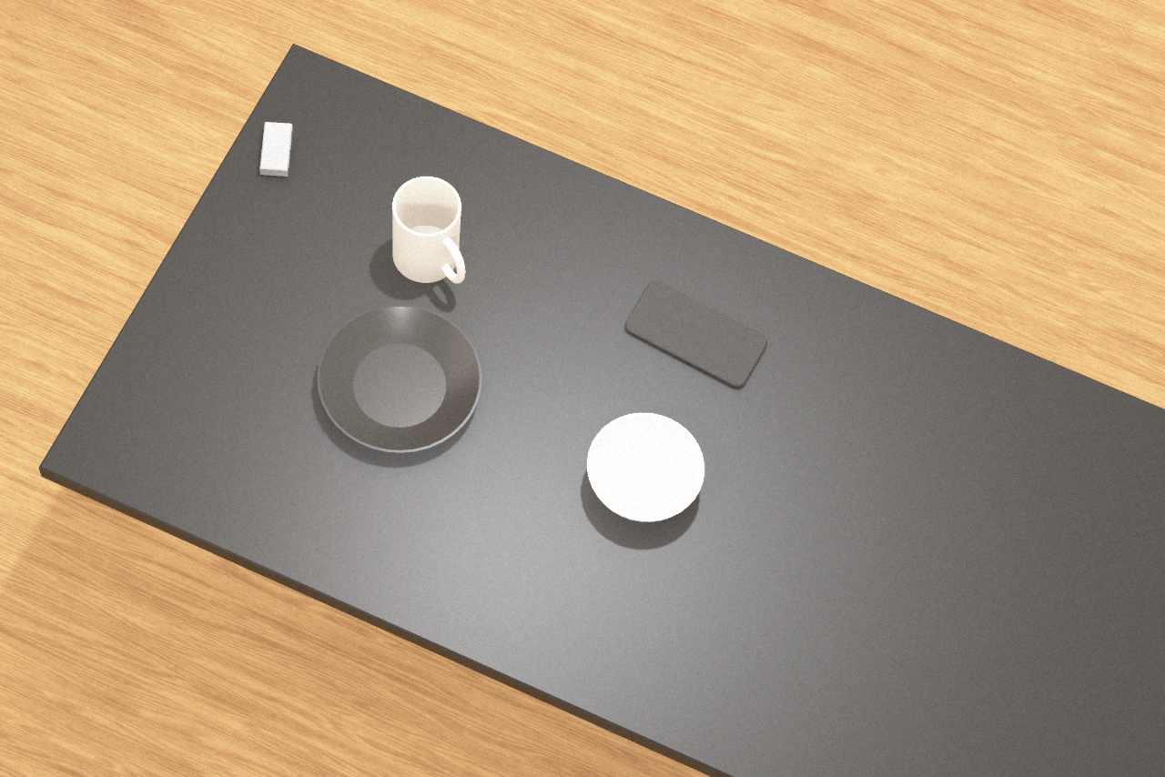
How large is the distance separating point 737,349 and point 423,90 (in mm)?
1144

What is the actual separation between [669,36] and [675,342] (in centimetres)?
116.7

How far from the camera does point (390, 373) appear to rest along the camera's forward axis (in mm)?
2767

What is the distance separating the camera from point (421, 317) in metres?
2.783

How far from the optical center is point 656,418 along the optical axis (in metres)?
2.725

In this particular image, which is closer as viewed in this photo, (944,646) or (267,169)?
(944,646)

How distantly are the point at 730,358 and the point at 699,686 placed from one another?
0.402m

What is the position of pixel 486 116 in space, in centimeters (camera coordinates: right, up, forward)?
(-15.1, 42.9, 376.7)

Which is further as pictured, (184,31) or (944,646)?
(184,31)

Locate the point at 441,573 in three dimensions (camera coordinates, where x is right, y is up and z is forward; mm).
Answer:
(-157, -206, 2671)

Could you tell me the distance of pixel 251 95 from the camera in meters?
3.752

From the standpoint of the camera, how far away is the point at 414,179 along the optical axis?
2.752 metres

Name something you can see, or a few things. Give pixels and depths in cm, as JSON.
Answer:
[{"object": "plate", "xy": [399, 378], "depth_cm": 276.5}, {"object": "mug", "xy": [427, 231], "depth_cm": 285.0}]

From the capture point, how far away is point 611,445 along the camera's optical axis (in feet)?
8.964

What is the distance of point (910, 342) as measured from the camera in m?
2.838

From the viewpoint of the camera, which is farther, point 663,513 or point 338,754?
point 338,754

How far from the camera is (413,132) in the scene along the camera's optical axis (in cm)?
291.1

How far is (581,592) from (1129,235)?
1461 mm
